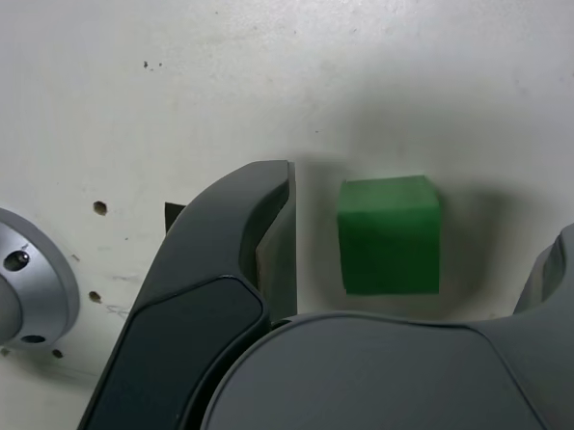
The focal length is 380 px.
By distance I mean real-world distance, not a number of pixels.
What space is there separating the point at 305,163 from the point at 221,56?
0.210 feet

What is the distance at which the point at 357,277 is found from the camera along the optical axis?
0.159m

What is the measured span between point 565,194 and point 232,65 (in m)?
0.165

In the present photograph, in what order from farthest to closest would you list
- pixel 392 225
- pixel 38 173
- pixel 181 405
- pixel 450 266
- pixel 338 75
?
pixel 38 173 → pixel 450 266 → pixel 338 75 → pixel 392 225 → pixel 181 405

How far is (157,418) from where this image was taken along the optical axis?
0.055 m

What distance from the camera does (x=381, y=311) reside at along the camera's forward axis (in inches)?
8.41

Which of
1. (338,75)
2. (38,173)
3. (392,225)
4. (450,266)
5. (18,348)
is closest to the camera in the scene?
(392,225)

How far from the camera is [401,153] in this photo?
177 mm

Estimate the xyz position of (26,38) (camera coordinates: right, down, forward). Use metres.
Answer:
(-0.132, -0.090, 0.187)

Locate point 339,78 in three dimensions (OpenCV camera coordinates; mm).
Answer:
(23, -61, 169)

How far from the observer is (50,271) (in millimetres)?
230

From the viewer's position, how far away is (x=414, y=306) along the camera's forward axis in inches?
8.17

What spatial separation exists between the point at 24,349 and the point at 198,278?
27.7 cm

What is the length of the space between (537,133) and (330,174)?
0.302 feet

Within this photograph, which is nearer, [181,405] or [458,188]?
[181,405]

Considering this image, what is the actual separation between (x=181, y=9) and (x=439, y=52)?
11.6 centimetres

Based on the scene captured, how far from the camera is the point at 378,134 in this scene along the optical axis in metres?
0.176

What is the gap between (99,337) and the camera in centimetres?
26.4

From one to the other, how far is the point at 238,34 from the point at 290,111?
0.042 metres

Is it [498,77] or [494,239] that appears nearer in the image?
[498,77]

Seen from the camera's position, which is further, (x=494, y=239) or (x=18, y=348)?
(x=18, y=348)

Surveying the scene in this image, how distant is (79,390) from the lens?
0.292m

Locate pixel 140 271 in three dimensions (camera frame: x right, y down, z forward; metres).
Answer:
(-0.092, 0.035, 0.233)
